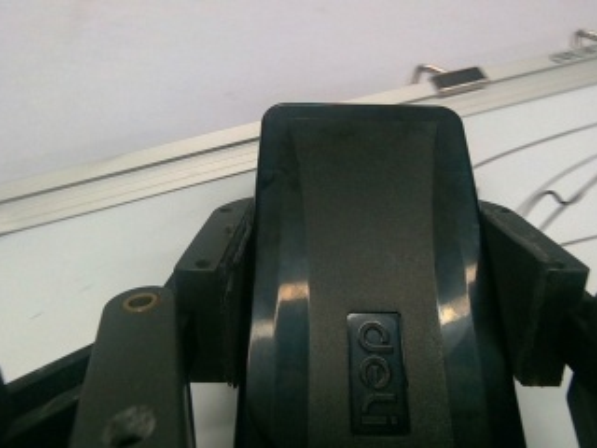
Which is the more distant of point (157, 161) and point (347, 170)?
point (157, 161)
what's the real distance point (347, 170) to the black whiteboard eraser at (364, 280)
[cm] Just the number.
2.4
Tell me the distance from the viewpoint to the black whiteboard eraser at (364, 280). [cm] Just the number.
7.3
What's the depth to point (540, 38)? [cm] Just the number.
16.2
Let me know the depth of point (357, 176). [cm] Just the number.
8.3
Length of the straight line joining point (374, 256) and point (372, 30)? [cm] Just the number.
12.8
